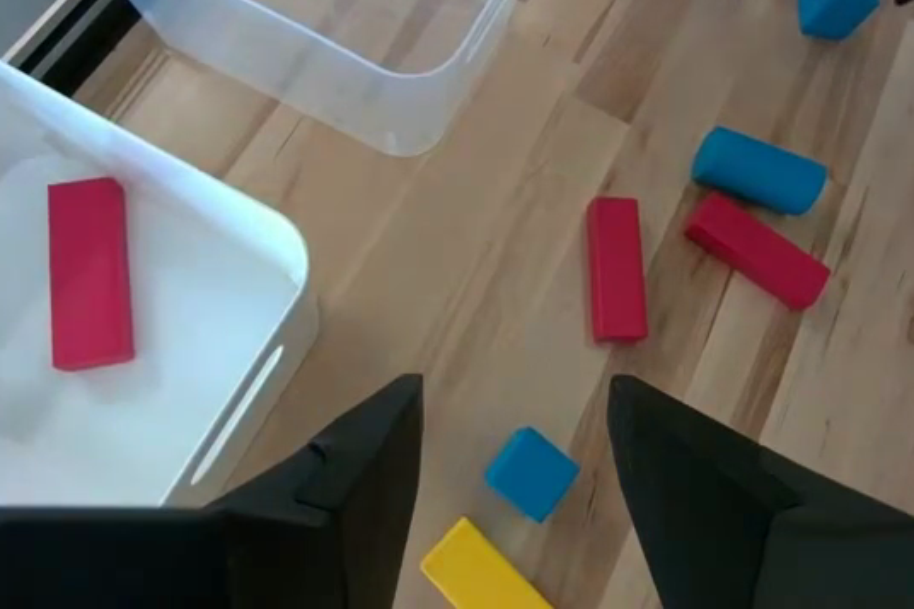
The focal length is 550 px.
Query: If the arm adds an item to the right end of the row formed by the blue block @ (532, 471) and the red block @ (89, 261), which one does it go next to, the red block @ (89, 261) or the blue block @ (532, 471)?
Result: the blue block
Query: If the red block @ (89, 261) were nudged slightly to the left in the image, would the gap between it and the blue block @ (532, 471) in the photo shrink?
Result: no
